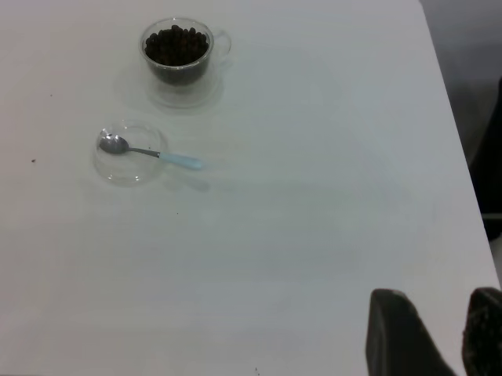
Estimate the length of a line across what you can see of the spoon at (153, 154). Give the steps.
Physical size ~ 12.5 cm
Opposite edges: (100, 141), (202, 166)
Size in pixels = sqrt((202 - 100)**2 + (166 - 141)**2) = 105 px
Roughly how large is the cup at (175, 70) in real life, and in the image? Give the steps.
Physical size ~ 11.0 cm
Opposite edges: (164, 104), (193, 19)
Size in pixels = sqrt((193 - 164)**2 + (104 - 19)**2) = 90 px
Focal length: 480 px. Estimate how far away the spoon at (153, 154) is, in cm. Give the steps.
Distance = focal length * physical size / size in pixels = 480 * 12.5 / 105 = 57.1 cm
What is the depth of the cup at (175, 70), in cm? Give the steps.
Distance = focal length * physical size / size in pixels = 480 * 11.0 / 90 = 58.7 cm
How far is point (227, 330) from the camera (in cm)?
46.1
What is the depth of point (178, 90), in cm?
59.3
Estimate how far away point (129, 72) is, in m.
0.637
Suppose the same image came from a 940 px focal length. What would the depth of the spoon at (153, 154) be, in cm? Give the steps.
Distance = focal length * physical size / size in pixels = 940 * 12.5 / 105 = 111.9 cm
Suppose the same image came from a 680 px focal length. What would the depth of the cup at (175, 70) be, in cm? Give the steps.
Distance = focal length * physical size / size in pixels = 680 * 11.0 / 90 = 83.1 cm
